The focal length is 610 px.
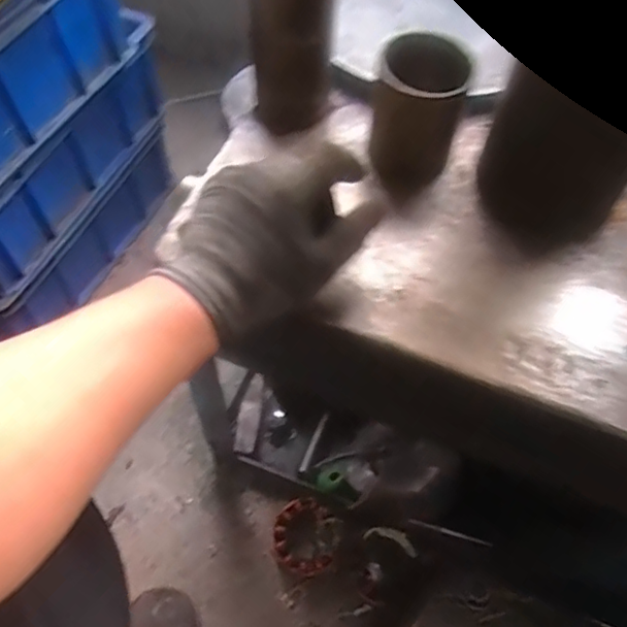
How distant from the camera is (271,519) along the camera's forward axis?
0.778 meters

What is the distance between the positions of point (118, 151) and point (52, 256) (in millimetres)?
176

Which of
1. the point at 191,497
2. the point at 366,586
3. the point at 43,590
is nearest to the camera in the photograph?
the point at 43,590

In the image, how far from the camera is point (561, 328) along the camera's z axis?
42.6 centimetres

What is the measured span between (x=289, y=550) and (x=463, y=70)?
0.560m

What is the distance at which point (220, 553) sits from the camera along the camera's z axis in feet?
2.493

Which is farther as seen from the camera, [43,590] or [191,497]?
[191,497]

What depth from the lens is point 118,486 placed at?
2.602 feet

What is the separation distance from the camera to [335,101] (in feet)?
1.720

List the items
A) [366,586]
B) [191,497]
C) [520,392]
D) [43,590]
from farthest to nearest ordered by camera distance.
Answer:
[191,497] > [366,586] > [520,392] > [43,590]

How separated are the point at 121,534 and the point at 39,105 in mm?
520

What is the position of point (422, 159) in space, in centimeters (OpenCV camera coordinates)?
(8.6, -12.1, 48.4)

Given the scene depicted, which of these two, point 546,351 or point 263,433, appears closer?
point 546,351

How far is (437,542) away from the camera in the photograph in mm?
764

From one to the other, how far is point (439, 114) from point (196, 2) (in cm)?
91.4

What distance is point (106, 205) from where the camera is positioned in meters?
0.903

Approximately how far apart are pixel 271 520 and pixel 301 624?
12.4 centimetres

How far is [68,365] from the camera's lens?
0.301 m

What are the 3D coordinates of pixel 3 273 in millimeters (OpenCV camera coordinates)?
(-382, -49, 757)

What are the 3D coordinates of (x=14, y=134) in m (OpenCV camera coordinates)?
(-0.334, -0.200, 0.687)

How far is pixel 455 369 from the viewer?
409 mm

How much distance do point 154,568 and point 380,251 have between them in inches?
20.54

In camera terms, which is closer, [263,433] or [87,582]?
[87,582]
